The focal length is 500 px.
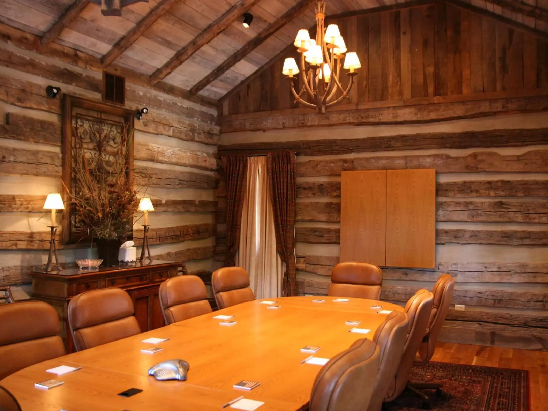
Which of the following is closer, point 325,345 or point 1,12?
point 325,345

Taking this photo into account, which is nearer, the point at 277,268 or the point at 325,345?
the point at 325,345

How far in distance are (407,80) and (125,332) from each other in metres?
4.72

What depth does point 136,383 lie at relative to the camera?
2072mm

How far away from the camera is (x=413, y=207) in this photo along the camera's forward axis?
609 cm

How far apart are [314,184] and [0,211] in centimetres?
377

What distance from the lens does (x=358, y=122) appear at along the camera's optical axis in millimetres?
6501

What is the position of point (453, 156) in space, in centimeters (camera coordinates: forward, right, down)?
(602, 217, -59)

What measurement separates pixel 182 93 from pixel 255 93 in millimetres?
1077

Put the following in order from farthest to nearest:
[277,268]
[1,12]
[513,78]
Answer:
[277,268], [513,78], [1,12]

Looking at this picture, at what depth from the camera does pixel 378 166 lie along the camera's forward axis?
6.40 metres

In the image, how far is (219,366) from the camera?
2.32 meters

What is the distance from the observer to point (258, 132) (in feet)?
23.6

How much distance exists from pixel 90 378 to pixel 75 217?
3.19 metres

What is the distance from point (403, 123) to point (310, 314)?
11.4 feet

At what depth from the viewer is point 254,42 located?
6446 mm

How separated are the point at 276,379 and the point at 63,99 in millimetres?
3923

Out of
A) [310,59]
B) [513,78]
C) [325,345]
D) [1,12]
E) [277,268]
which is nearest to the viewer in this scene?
[325,345]

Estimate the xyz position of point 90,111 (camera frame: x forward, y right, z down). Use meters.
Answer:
(5.27, -1.90, -0.97)

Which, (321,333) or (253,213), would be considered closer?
(321,333)

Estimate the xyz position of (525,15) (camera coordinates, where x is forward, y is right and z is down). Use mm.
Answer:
(5245, 2650, -2002)

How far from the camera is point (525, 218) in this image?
5.69 meters

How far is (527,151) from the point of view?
572 centimetres
